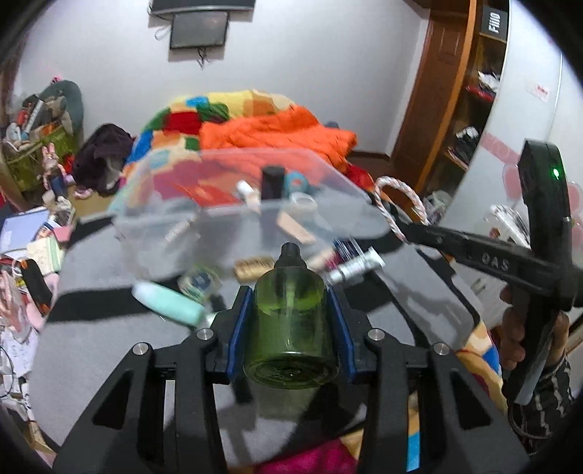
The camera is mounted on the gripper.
Question: Locate a white tube and estimate the distance from the camera (centimetres). Not visible? Then just say 'N/A'.
Answer: (355, 266), 23.4 centimeters

Question: Point to the small wooden box. Not visible? Then just say 'N/A'.
Answer: (253, 266)

Question: Report the depth value at the point at (400, 348).
Answer: 6.4 centimeters.

Question: What's the camera's distance to the point at (173, 82)?
Answer: 118.8 centimeters.

